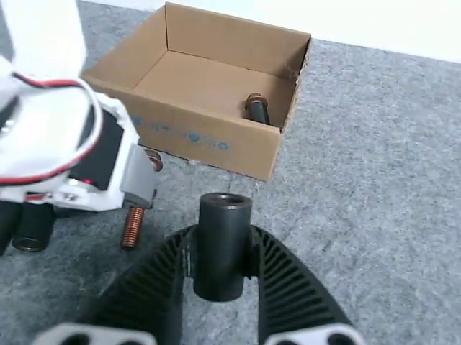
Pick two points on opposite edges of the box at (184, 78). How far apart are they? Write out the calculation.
Physical size: about 16.8 cm
Opposite edges: (103, 56), (291, 108)
Size in pixels = sqrt((291 - 103)^2 + (108 - 56)^2) = 195 px
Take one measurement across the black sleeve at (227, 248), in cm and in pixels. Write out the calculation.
Physical size: about 2.2 cm
Opposite edges: (191, 240), (249, 253)
Size in pixels = sqrt((249 - 191)^2 + (253 - 240)^2) = 59 px
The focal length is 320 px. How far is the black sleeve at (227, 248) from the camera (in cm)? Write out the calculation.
Depth = focal length * physical size / size in pixels = 320 * 2.2 / 59 = 11.9 cm
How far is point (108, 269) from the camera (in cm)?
19.5
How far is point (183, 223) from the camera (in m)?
0.219
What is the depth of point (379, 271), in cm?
20.9
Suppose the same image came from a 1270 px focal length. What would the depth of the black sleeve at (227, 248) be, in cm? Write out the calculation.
Depth = focal length * physical size / size in pixels = 1270 * 2.2 / 59 = 47.4 cm
